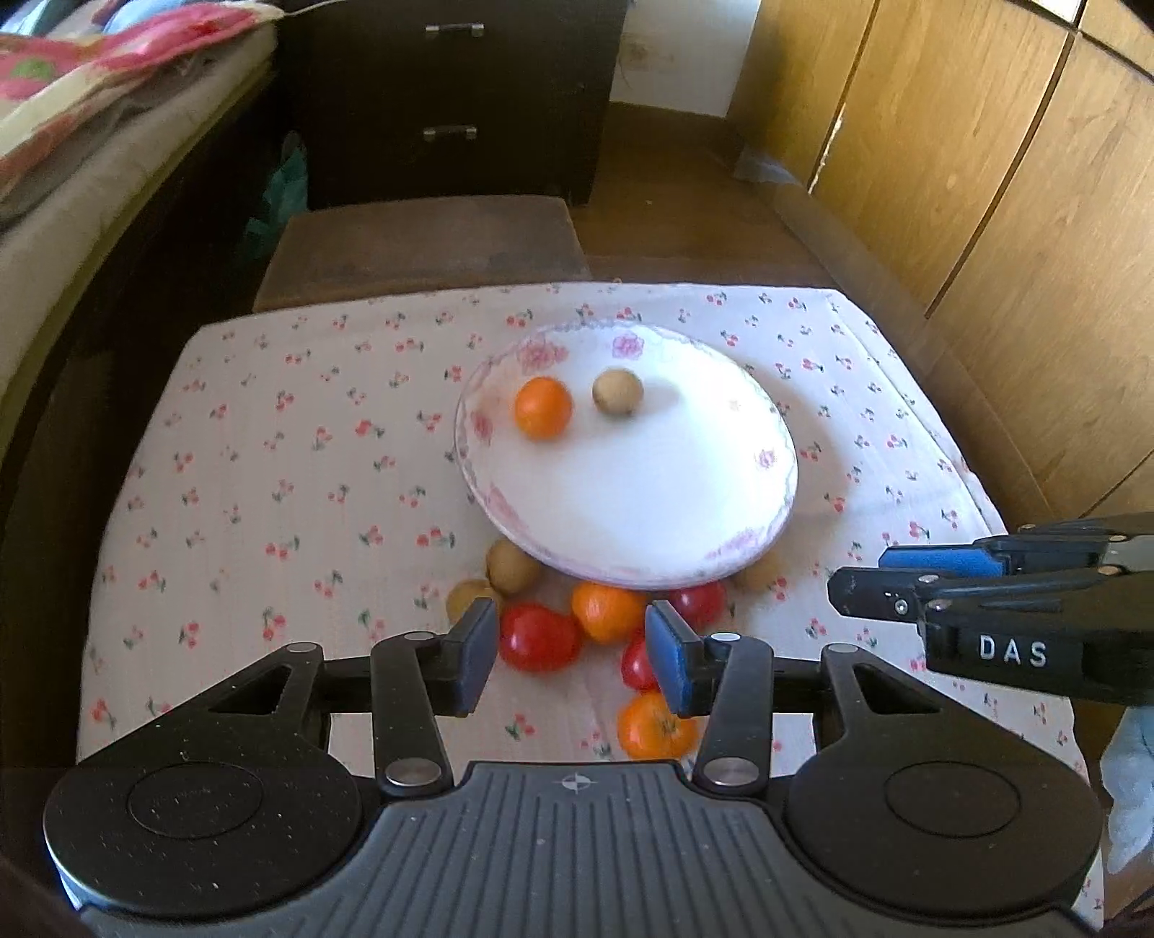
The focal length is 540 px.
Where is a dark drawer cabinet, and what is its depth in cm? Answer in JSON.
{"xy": [451, 86], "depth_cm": 69.0}
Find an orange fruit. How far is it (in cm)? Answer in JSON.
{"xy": [543, 407], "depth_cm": 28.8}
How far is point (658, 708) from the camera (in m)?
0.208
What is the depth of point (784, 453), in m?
0.282
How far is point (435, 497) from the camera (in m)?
0.278
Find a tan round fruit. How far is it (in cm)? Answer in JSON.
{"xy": [618, 391], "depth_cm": 30.6}
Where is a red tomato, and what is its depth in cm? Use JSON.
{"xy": [537, 639], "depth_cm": 21.7}
